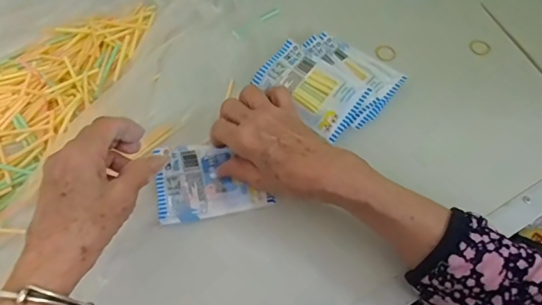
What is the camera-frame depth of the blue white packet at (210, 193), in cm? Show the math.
Edge pixels: (158, 211), (275, 199)
Physical size across the line of sight ≈ 11.1 cm
Apparent size = √((275 − 158)² + (211 − 199)²) = 118 px
Focal length ≈ 420 px
Distance = focal length × physical size / apparent size = 420 × 11.1 / 118 = 39.5 cm
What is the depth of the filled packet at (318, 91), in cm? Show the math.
Edge pixels: (270, 58), (354, 121)
Physical size across the line of sight ≈ 10.5 cm
Apparent size = √((354 − 270)² + (121 − 58)²) = 105 px
Distance = focal length × physical size / apparent size = 420 × 10.5 / 105 = 42.0 cm
